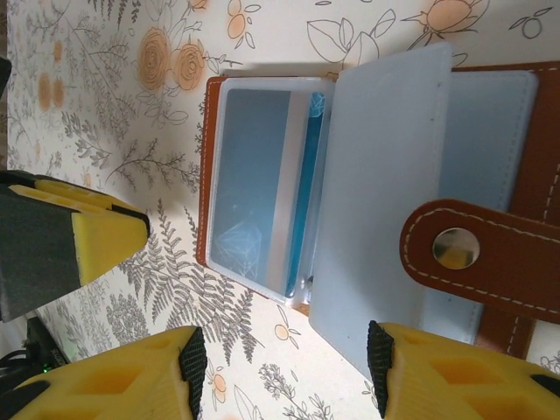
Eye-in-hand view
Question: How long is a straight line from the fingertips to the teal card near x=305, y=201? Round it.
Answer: 6 centimetres

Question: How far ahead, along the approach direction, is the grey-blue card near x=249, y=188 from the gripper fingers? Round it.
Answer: 8 centimetres

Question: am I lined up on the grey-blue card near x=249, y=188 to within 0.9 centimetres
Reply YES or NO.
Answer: NO

